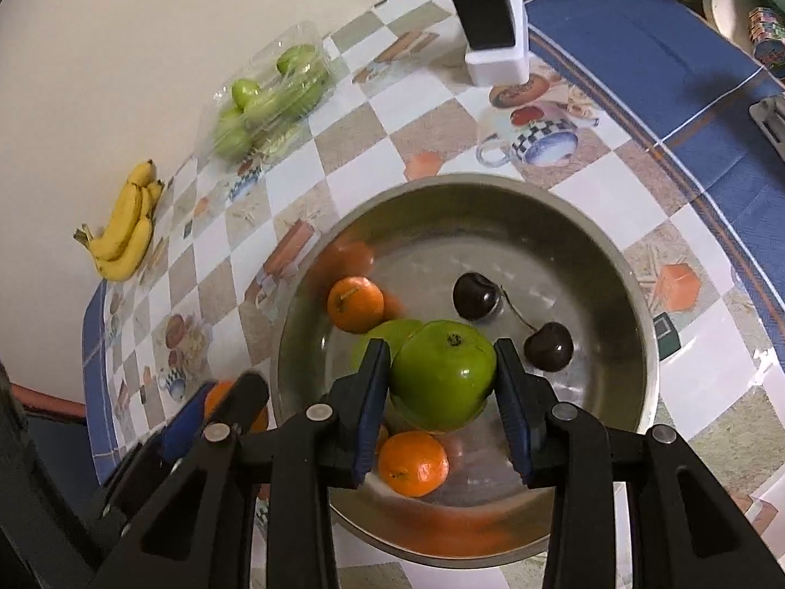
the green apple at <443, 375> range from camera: 10 centimeters.
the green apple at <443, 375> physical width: 3 centimeters.
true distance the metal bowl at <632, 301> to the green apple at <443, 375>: 11 centimeters.
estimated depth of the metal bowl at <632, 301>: 15 centimeters.
